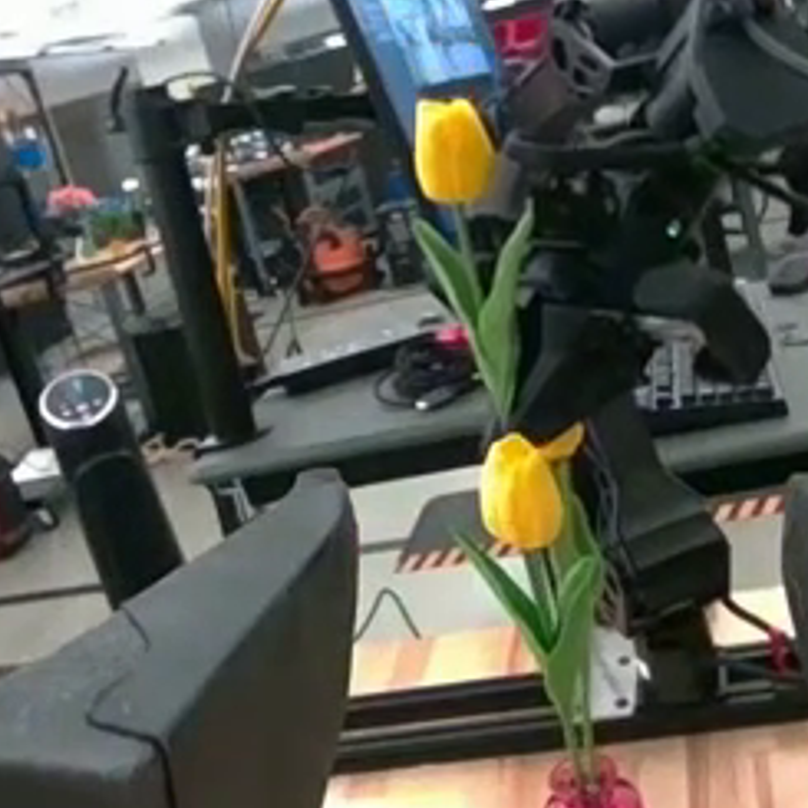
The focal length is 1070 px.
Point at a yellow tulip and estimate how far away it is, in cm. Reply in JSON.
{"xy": [456, 159], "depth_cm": 45.4}
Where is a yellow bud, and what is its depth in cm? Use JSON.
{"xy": [522, 499], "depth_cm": 43.5}
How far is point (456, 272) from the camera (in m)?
0.51
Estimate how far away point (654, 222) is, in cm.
50.3
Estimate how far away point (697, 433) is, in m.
1.09
